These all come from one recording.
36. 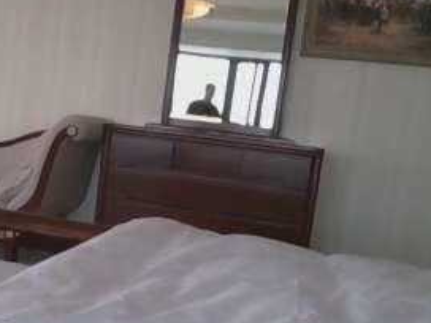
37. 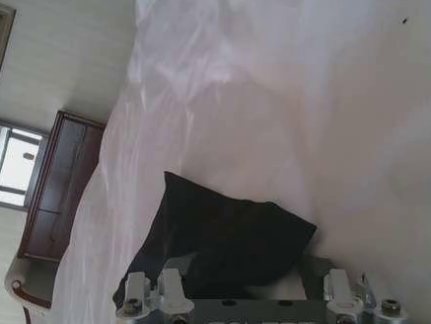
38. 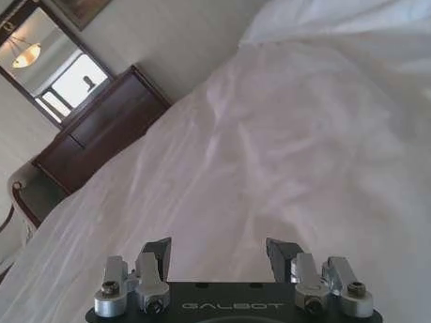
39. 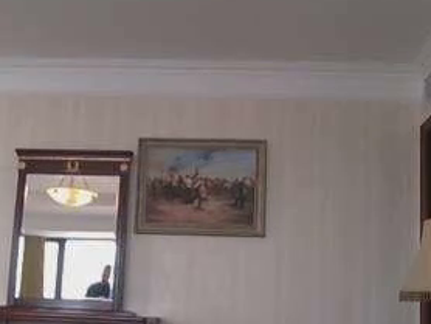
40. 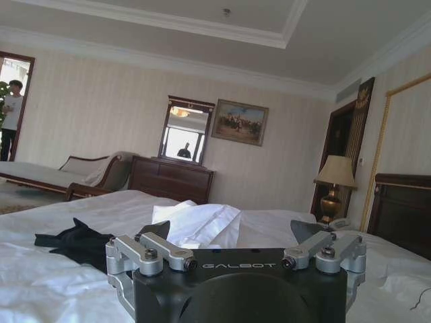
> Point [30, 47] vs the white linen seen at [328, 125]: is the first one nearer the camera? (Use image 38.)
No.
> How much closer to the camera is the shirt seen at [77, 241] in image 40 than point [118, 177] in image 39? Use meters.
2.83 m.
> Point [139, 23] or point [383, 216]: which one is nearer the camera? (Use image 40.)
Point [383, 216].
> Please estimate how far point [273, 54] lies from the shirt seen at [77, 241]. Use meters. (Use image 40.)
3.16 m.
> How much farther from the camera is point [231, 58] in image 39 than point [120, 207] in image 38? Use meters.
2.98 m.
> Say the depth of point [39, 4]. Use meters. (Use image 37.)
3.07 m.
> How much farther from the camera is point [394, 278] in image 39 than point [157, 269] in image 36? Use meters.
2.26 m.
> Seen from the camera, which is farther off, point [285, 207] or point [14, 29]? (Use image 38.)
Point [14, 29].
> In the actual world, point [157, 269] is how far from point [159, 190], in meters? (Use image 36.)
2.02 m.
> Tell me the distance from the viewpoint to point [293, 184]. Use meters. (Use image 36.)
3.20 m.
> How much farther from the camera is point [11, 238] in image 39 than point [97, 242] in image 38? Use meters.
2.93 m.
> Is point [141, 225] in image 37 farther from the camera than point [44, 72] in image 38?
No.
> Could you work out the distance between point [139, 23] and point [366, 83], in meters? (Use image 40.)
2.70 m.
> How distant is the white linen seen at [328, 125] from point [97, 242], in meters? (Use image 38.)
0.51 m.
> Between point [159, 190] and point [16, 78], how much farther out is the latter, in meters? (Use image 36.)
0.54 m.
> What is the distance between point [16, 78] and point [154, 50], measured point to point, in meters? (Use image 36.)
0.89 m.
